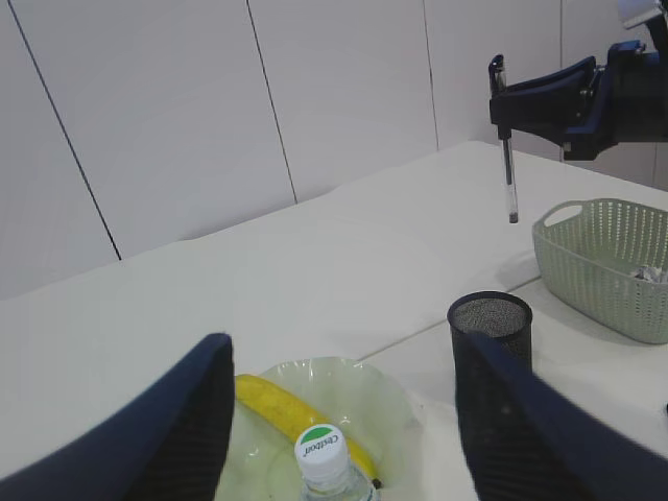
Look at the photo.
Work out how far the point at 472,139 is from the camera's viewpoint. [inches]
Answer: 51.1
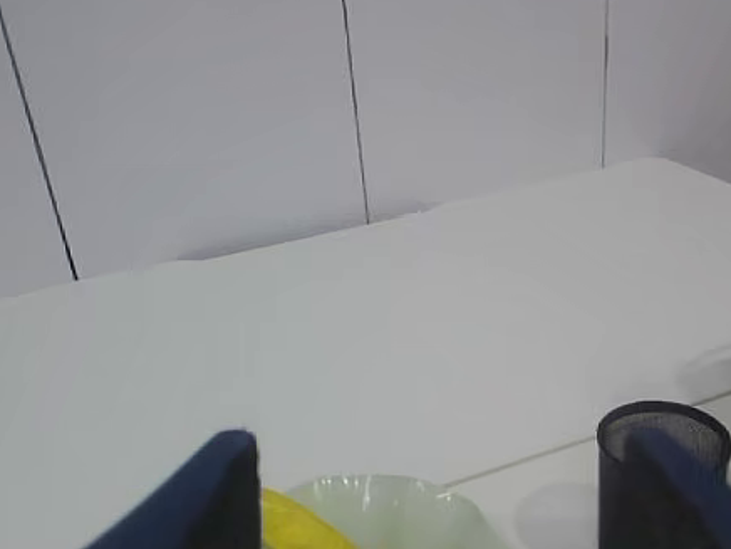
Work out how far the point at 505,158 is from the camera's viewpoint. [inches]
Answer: 47.6
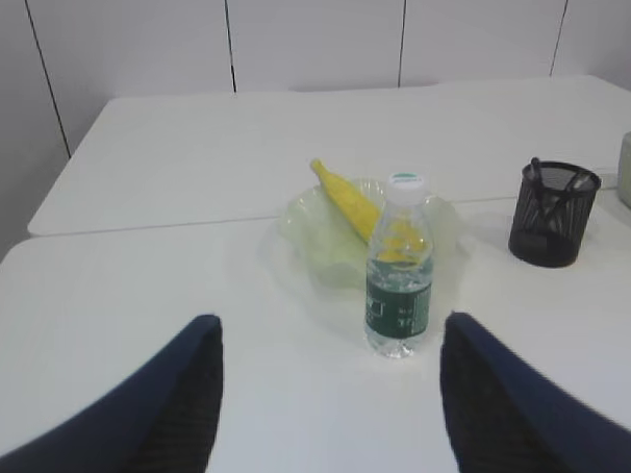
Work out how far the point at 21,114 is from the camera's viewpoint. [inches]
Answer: 44.5
